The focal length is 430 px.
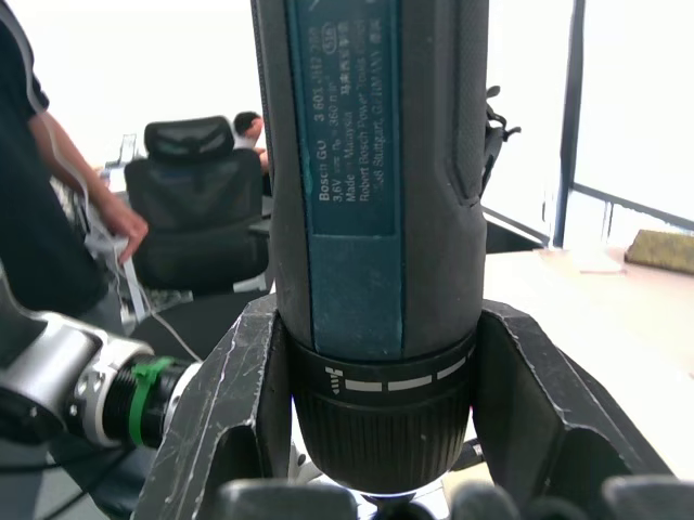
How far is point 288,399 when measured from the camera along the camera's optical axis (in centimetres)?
8.2

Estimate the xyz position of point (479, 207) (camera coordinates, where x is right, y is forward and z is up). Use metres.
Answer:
(0.021, 0.068, 0.008)

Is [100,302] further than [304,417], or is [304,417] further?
[100,302]

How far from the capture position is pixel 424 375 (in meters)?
0.07

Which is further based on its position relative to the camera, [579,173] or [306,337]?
[579,173]

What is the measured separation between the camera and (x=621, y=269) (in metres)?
0.58

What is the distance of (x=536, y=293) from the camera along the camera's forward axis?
0.53 metres

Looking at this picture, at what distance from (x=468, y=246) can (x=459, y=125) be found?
0.061ft

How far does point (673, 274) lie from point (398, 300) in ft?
2.13

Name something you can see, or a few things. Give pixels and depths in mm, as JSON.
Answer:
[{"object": "screwdriver", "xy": [374, 206], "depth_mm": 61}]

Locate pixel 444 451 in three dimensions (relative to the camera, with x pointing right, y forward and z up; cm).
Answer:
(1.9, 8.2, -3.8)

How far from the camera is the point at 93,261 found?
0.75 meters

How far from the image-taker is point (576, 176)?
4.409 feet

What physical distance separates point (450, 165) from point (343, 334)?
3.1 cm

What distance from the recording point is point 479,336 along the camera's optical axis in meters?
0.08

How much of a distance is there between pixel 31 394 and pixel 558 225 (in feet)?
4.87

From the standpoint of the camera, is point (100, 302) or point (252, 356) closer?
point (252, 356)

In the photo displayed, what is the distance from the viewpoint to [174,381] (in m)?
0.26
